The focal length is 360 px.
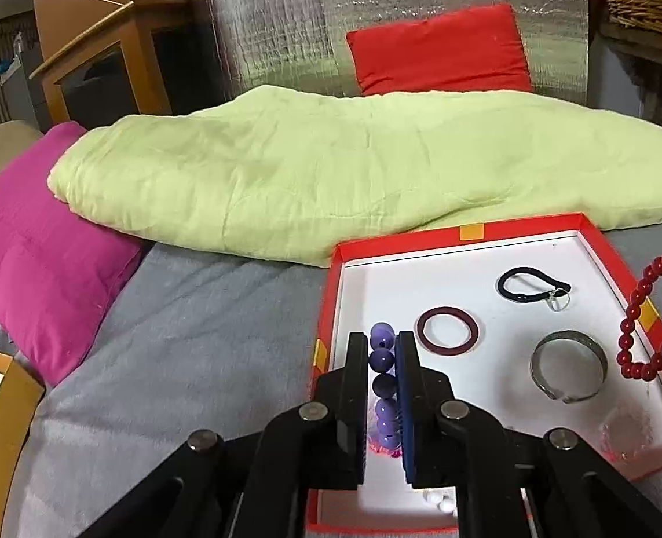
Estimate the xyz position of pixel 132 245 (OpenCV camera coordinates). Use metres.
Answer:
(-0.274, -0.029, 0.433)

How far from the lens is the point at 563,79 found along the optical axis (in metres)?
0.67

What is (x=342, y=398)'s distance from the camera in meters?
0.09

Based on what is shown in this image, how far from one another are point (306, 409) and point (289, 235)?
0.28m

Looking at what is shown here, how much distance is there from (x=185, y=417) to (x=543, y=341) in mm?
296

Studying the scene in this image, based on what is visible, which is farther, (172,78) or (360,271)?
(172,78)

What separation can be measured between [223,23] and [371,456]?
97.8cm

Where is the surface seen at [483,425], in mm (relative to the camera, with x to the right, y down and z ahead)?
(34, 37, 71)

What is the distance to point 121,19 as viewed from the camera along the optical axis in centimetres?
55.5

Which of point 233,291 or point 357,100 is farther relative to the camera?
point 357,100

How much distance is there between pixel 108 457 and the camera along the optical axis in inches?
9.42

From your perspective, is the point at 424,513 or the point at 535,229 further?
the point at 535,229

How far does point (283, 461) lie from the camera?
0.07m

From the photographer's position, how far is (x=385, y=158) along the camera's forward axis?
36.2 centimetres

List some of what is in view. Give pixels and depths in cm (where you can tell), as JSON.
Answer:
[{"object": "pink bead bracelet", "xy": [626, 433]}, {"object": "red cushion", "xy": [439, 51], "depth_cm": 66.1}, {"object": "dark red ring", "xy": [448, 330]}, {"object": "purple bead bracelet", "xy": [383, 387]}, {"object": "light green folded blanket", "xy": [376, 172], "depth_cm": 35.3}, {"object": "silver bangle", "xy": [569, 365]}]

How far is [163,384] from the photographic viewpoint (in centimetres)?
29.6

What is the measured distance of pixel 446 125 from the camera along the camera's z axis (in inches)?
14.84

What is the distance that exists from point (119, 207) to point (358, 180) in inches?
10.87
